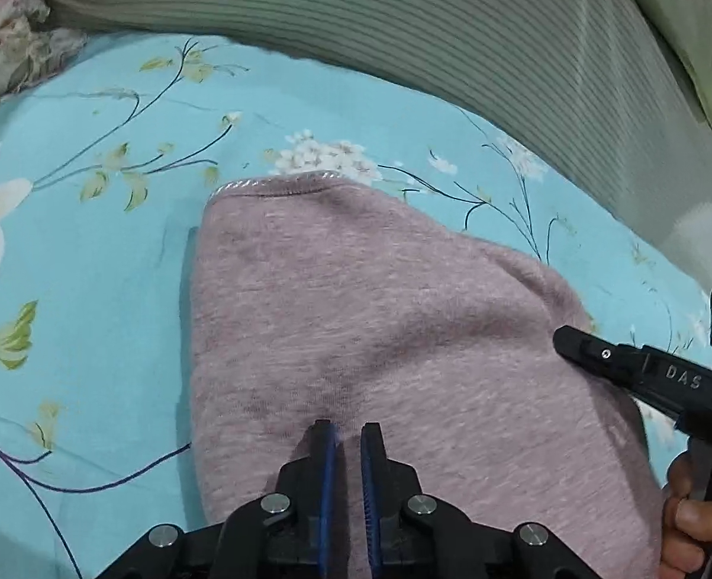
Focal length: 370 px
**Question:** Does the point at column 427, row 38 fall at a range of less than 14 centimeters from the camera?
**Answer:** No

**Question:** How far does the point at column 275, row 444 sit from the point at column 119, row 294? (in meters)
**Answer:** 0.100 meters

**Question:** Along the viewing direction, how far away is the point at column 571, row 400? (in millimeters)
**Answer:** 163 millimeters

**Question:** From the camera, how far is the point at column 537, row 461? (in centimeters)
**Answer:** 13.6 centimeters

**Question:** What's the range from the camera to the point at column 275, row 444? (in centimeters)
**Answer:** 10.7 centimeters

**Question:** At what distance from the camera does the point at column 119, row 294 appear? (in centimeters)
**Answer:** 13.9 centimeters

